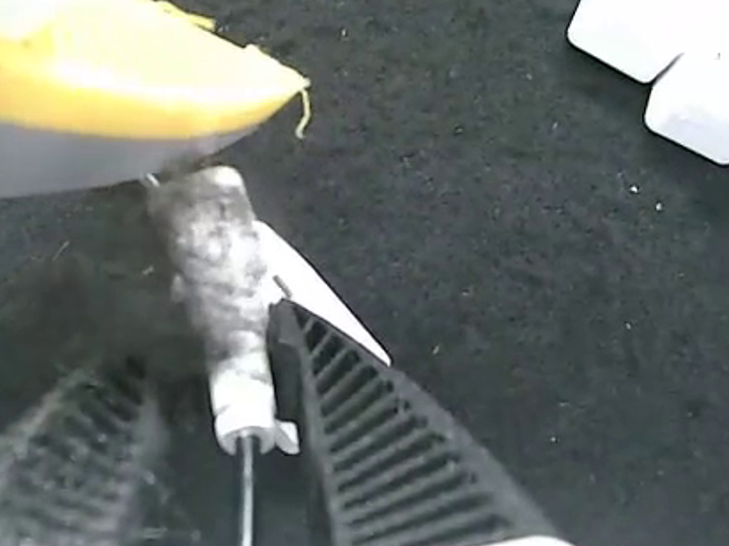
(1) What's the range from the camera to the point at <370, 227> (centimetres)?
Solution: Approx. 21.6 cm.
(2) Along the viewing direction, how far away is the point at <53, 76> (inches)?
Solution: Approx. 3.1 in.
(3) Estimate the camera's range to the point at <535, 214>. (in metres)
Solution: Approx. 0.229 m.
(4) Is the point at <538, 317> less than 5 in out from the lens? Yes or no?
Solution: No.
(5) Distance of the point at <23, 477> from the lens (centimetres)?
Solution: Approx. 8.7 cm.
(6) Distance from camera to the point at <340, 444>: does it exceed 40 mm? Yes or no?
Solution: Yes.
